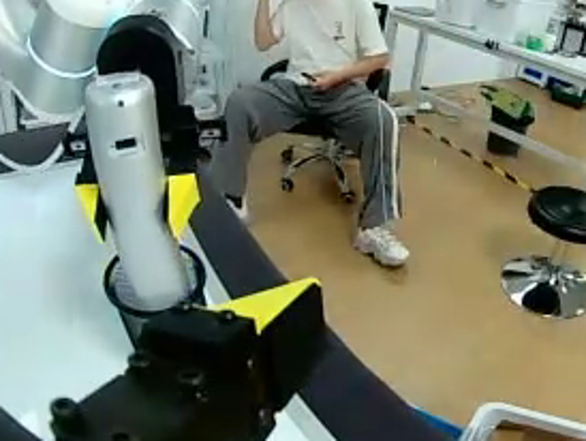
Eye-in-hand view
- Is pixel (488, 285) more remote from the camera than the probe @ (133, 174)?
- Yes.
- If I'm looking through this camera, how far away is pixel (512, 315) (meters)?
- 1.5 metres.
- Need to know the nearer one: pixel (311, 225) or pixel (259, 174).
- Pixel (311, 225).
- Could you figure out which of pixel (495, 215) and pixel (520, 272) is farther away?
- Pixel (495, 215).
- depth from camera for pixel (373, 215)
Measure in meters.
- 1.7 metres.
